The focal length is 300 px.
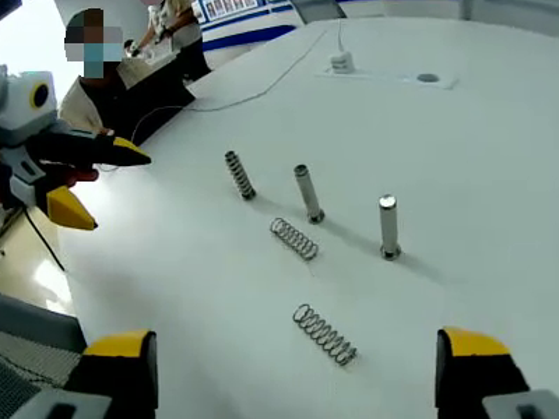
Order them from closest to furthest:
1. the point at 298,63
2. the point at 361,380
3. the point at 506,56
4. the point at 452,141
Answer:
the point at 361,380 → the point at 452,141 → the point at 506,56 → the point at 298,63

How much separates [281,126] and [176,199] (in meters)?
0.184

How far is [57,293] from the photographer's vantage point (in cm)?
152.8

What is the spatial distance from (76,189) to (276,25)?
2.757 metres

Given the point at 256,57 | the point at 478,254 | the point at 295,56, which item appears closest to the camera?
the point at 478,254

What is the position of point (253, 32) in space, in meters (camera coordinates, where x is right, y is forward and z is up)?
(-0.314, 2.835, 1.949)

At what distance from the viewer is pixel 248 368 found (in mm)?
186

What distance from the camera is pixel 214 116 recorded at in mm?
544

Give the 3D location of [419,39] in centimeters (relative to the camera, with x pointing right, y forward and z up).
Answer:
(34.1, 57.6, 41.7)

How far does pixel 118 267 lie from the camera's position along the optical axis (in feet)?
1.019

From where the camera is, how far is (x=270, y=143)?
1.303 ft

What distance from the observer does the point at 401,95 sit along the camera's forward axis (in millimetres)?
391

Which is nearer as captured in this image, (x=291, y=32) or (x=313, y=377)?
(x=313, y=377)

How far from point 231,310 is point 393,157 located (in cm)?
22.4

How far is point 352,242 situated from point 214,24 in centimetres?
381.9

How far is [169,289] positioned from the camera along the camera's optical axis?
26.2 cm

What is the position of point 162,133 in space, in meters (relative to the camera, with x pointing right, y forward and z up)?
(-0.252, 0.583, 0.160)

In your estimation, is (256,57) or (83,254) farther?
(256,57)

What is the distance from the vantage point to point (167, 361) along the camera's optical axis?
20.6 centimetres

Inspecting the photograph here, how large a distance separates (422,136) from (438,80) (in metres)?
0.179

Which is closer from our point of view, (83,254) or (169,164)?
(83,254)

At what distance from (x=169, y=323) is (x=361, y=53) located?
0.634m

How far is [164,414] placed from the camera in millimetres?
171
